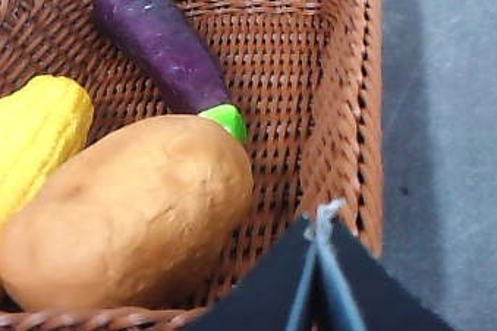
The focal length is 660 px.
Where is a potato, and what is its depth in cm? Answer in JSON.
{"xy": [129, 224], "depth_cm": 20.5}
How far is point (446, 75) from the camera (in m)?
0.36
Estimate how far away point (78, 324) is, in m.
0.17
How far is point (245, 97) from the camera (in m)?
0.34
